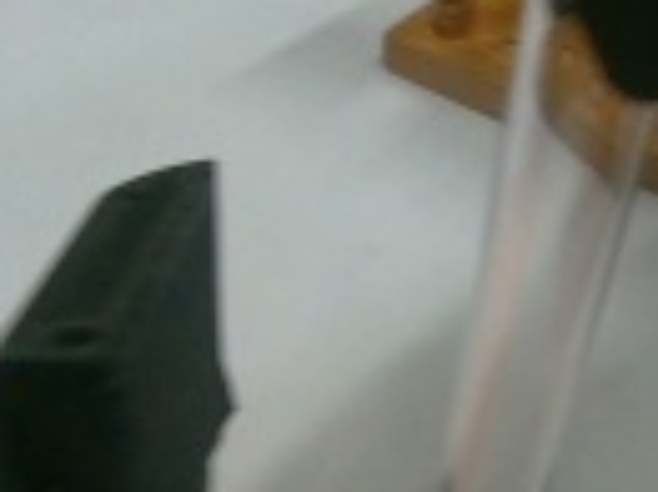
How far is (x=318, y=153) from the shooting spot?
0.345 m

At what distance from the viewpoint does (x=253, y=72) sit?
0.379 m

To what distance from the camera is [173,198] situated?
0.095 meters

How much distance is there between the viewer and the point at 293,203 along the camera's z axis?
328 millimetres

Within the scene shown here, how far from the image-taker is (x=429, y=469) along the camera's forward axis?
0.255 meters

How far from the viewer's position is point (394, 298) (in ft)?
0.973

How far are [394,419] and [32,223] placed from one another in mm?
128

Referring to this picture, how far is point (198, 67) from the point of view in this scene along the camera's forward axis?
38.2cm

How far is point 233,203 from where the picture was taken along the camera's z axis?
1.078 feet

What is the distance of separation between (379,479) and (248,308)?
0.212 feet

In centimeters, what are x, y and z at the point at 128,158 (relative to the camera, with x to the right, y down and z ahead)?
(-6.3, -2.8, 34.7)

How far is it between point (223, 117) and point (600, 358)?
0.493 feet

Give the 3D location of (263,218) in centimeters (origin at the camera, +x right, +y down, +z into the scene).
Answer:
(-1.9, -0.8, 32.3)

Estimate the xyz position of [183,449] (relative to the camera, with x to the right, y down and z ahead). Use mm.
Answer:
(-12, 16, 89)

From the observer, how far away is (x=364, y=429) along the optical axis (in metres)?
0.265

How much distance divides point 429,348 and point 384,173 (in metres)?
0.073
